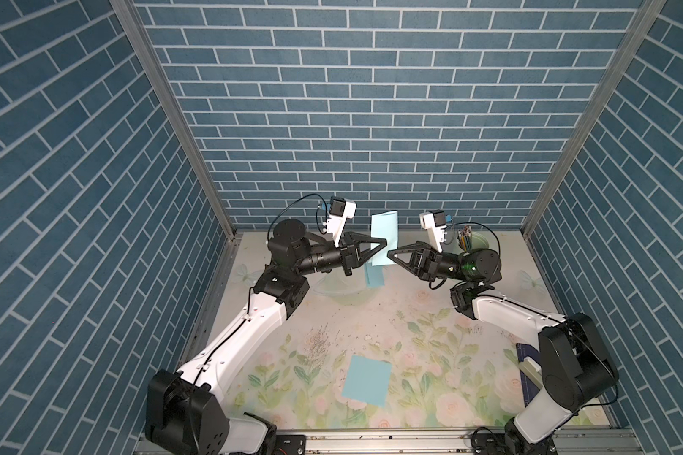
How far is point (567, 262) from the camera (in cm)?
103.2
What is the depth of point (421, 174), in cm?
106.9
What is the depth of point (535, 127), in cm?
94.8
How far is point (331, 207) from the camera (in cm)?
58.4
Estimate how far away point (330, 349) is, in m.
0.924
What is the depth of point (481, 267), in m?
0.613
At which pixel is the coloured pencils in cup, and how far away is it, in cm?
(463, 236), 98.1 cm
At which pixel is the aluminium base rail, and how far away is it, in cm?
(624, 451), 77.0 cm
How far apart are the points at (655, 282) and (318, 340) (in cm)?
86.6
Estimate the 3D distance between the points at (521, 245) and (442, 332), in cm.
53.6
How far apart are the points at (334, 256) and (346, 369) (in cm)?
42.5
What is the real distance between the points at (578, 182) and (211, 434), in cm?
114.5
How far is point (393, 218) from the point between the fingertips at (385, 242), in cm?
5.2
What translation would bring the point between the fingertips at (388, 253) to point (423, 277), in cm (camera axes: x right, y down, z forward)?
7.2, 5.0, -2.0
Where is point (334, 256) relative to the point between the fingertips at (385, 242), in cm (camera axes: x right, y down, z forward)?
-10.2, 2.9, -4.1
